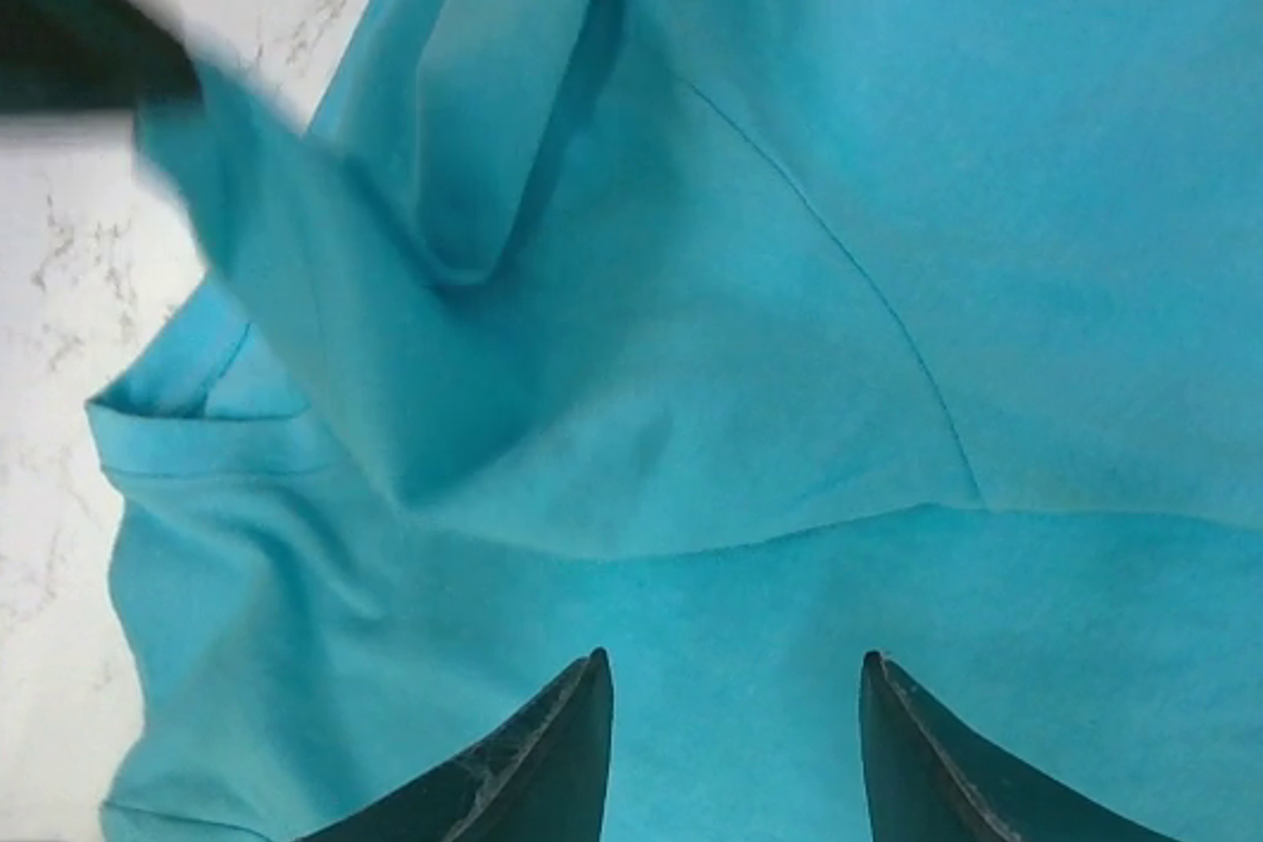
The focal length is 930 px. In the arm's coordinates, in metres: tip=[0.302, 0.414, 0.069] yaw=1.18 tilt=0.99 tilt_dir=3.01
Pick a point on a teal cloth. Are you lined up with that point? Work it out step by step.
Teal cloth: pixel (740, 336)
Going straight down, the gripper lands at: (823, 668)
Gap right in the image ≈ -0.012 m
Gap up in the image ≈ 0.069 m
Image right, in the arm's axes = (cos(yaw), sin(yaw)) = (cos(1.18), sin(1.18)) = (0.381, 0.925)
Image up, in the arm's axes = (-sin(yaw), cos(yaw)) = (-0.925, 0.381)
Move = gap right × image right + gap up × image up = -0.012 × (0.381, 0.925) + 0.069 × (-0.925, 0.381) = (-0.068, 0.015) m
Target = tip + move = (0.302, 0.414) + (-0.068, 0.015) = (0.234, 0.429) m
Length of the move = √((-0.068)² + 0.015²) = 0.070 m
Lined up (within 0.02 m)? 0.070 ≥ 0.02, so no
